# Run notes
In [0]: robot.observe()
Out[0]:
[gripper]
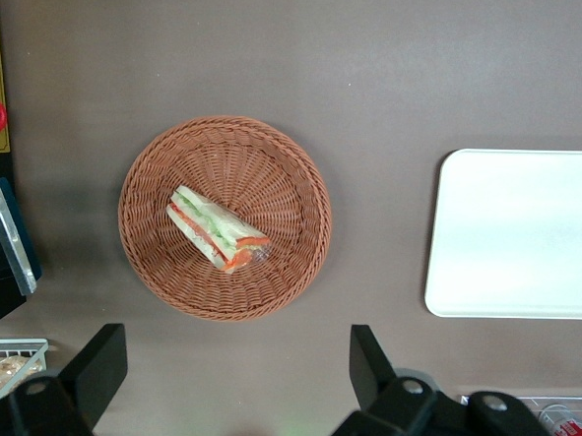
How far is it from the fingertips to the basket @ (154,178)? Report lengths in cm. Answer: Approximately 41.6 centimeters
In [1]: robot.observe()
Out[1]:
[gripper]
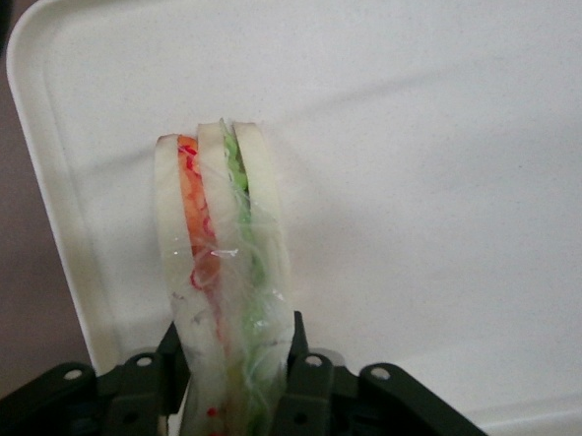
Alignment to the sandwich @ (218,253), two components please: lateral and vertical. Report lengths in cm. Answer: Left 0.6 centimeters, up 4.2 centimeters
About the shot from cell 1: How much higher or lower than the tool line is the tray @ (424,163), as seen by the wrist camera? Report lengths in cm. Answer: Up 6.9 centimeters
